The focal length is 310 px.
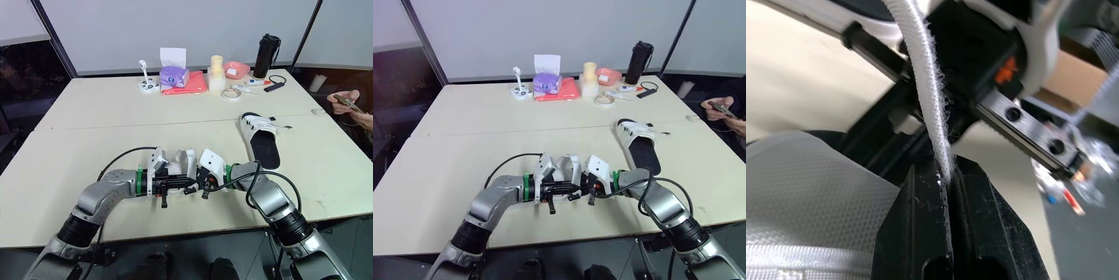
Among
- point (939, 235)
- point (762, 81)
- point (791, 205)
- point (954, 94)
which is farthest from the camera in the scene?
point (762, 81)

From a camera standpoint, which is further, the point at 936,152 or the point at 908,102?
the point at 908,102

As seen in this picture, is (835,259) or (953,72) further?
(953,72)

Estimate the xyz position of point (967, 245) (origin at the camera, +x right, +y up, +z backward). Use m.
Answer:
(0.007, -0.021, -0.062)

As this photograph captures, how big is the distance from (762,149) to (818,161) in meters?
0.020

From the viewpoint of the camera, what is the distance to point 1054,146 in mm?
119

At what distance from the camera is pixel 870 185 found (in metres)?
0.097

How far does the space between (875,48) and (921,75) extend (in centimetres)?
8.2

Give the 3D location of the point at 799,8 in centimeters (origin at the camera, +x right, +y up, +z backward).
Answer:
(-11.9, 11.7, -26.7)

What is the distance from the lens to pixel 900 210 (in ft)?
0.231

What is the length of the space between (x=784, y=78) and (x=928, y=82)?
0.539 feet

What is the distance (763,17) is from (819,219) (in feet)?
0.752

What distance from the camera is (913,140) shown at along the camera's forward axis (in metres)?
0.117

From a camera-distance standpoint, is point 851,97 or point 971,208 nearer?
point 971,208

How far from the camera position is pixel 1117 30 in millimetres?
191

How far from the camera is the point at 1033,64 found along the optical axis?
0.134 metres

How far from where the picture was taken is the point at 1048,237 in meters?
0.204

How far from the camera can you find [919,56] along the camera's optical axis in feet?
0.244

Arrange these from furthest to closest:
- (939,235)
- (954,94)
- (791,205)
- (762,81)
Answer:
(762,81) > (954,94) > (791,205) > (939,235)

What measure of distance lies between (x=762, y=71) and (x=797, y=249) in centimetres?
16.5

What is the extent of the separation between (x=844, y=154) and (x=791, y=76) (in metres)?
0.130

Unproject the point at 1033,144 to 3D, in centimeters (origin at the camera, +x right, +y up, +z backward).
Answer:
(3.8, -0.1, -11.8)

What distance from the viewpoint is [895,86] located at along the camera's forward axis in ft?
0.399
